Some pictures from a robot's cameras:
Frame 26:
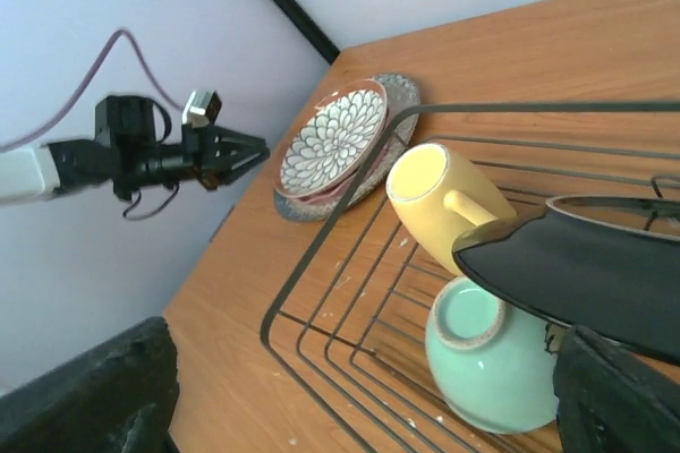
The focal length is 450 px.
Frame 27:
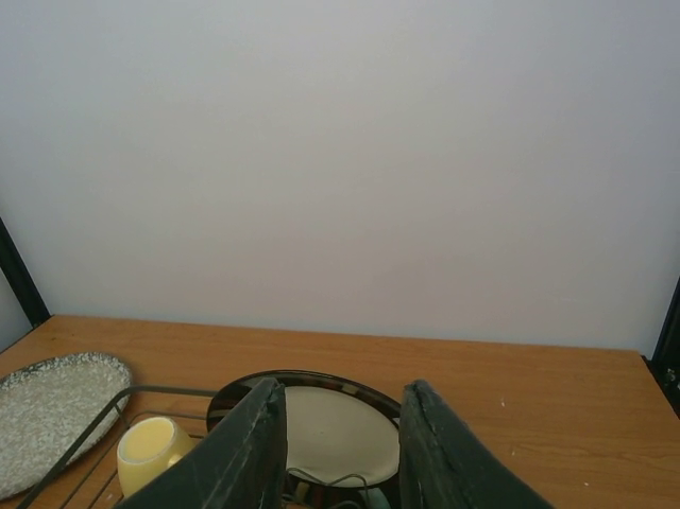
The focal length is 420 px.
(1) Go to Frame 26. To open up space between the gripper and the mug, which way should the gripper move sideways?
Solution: left
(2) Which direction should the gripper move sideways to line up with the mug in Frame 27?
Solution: left
